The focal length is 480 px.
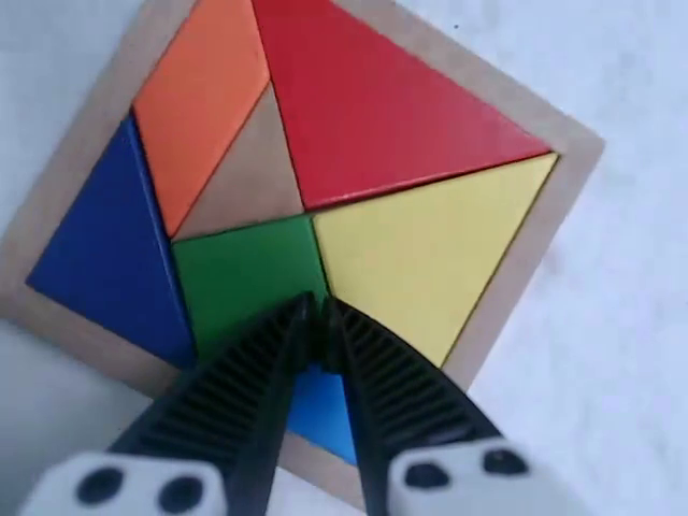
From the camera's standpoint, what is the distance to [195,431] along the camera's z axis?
0.085 m

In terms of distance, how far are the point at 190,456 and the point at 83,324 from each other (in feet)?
0.198

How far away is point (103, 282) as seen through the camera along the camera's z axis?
12.3 cm

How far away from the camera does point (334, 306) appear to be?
120 millimetres

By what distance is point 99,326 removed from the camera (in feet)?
0.404

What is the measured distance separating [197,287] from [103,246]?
26 mm

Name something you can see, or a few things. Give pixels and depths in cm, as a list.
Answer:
- tan triangle [243,176]: 12.6 cm
- yellow triangle [430,252]: 13.1 cm
- green square [243,274]: 12.5 cm
- square wooden tray [538,225]: 13.3 cm
- red triangle [367,108]: 12.9 cm

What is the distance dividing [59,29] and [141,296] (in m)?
0.076

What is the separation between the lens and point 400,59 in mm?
130

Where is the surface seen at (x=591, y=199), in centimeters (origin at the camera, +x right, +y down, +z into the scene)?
(7.0, -1.7, 14.3)

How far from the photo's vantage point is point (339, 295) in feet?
0.421

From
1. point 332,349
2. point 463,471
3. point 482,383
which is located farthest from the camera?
point 482,383

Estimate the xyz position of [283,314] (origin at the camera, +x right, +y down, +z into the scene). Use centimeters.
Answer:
(-1.7, 1.4, 11.7)

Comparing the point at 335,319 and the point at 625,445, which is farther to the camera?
the point at 625,445

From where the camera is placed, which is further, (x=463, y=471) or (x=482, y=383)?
(x=482, y=383)

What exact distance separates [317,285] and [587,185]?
84mm

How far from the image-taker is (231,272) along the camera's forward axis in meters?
0.125

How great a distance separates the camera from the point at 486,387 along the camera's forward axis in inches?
5.48
